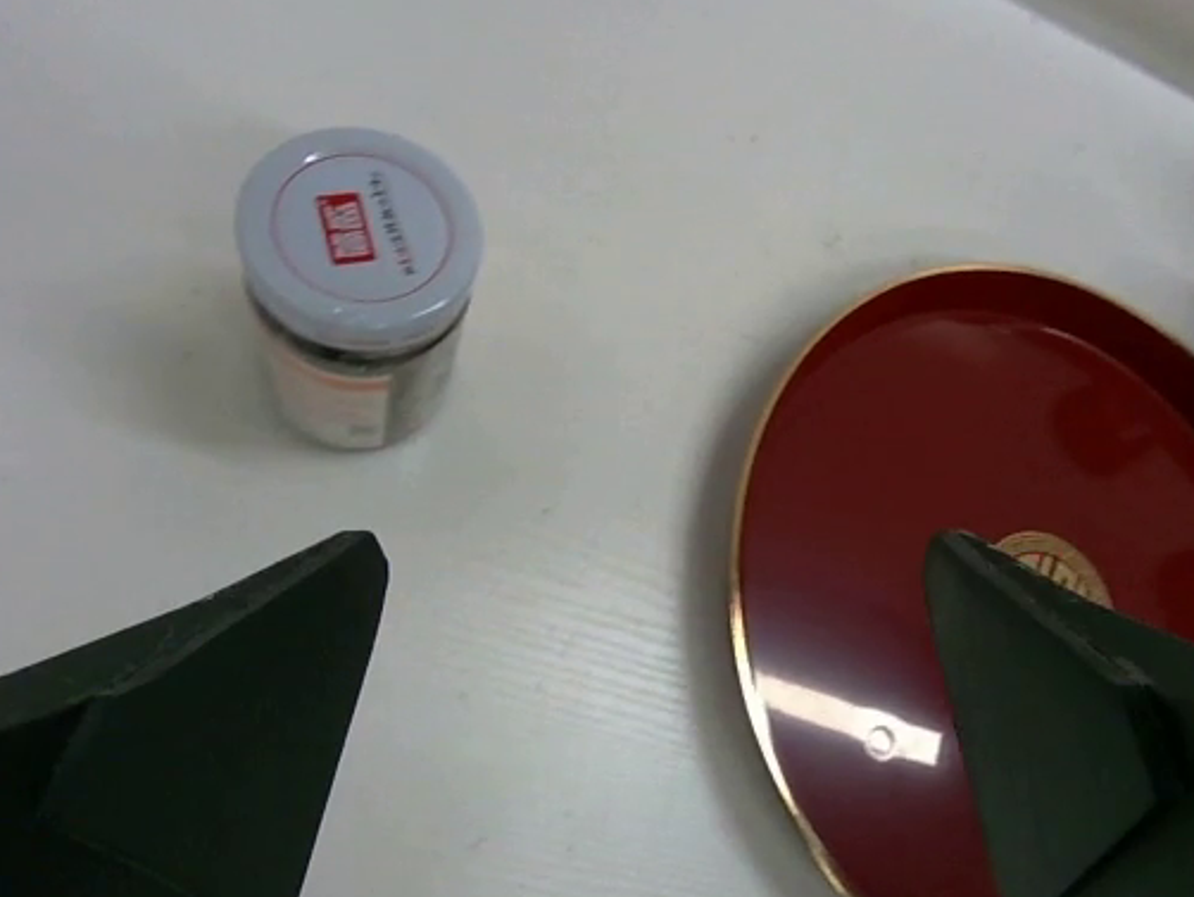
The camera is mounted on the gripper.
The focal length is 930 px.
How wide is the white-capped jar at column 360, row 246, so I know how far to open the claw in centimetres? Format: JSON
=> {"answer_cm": 6.0}
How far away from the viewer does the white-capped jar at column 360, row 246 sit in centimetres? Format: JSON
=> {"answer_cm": 23.9}
